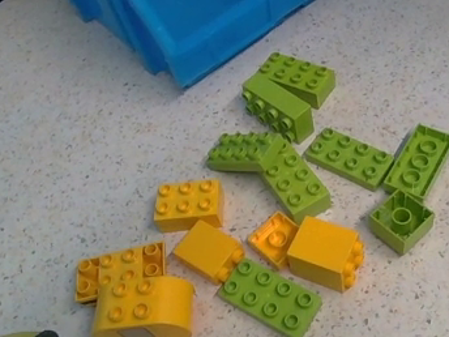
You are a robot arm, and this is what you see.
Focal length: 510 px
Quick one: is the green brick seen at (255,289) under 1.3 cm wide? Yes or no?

no

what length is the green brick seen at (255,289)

6.3 cm

